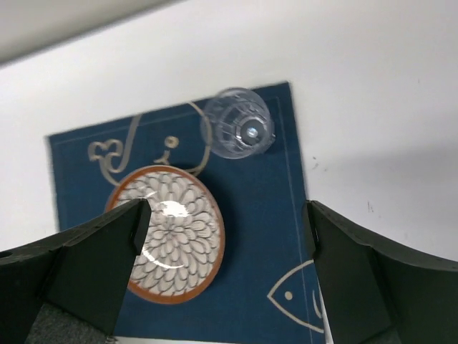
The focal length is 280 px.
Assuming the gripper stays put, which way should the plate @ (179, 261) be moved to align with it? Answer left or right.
Right
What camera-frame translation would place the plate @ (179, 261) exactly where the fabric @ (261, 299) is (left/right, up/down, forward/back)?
12.5 cm right, then 4.3 cm down, then 3.4 cm back
